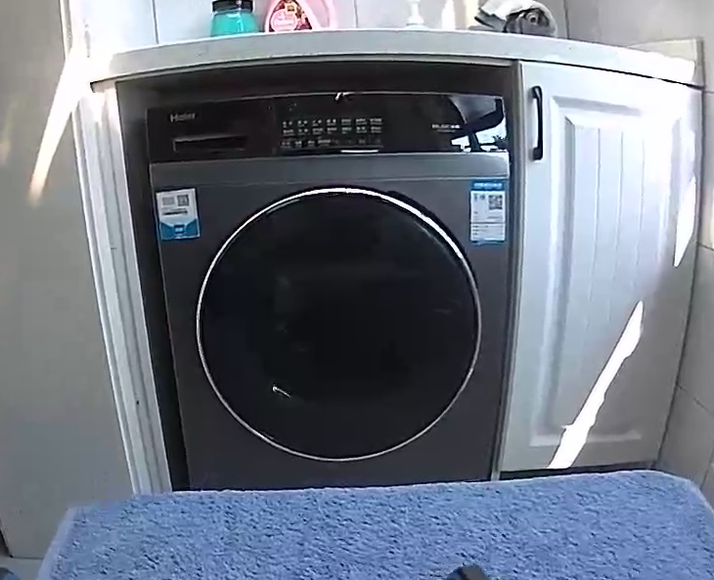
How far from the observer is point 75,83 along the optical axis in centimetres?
82.2

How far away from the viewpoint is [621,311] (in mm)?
1107

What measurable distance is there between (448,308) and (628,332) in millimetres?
407

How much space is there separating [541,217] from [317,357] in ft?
1.549

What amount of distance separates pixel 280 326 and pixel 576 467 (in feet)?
2.361

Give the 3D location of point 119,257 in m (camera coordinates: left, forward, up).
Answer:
(0.399, 0.971, 0.064)

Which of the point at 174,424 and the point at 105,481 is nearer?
the point at 105,481

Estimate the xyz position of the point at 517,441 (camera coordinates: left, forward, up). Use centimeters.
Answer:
(-33.4, 116.6, -29.2)

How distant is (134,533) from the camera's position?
439 millimetres

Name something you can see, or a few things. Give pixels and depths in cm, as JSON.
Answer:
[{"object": "white countertop", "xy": [399, 43], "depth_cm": 93.8}, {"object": "dark front-loading washing machine", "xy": [331, 297], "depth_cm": 99.3}, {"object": "white panelled cabinet door", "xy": [604, 278], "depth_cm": 108.6}, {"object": "teal jar", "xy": [233, 16], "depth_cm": 137.1}]

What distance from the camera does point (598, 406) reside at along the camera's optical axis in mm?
1162

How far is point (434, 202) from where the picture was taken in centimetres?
97.7

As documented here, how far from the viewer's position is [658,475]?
0.527 meters

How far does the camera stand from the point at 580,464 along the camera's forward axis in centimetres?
119.9

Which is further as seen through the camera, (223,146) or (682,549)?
(223,146)

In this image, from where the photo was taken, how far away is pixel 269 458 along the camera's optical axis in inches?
41.76

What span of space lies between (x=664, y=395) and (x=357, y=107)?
0.855m

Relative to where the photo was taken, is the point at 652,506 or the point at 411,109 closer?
the point at 652,506
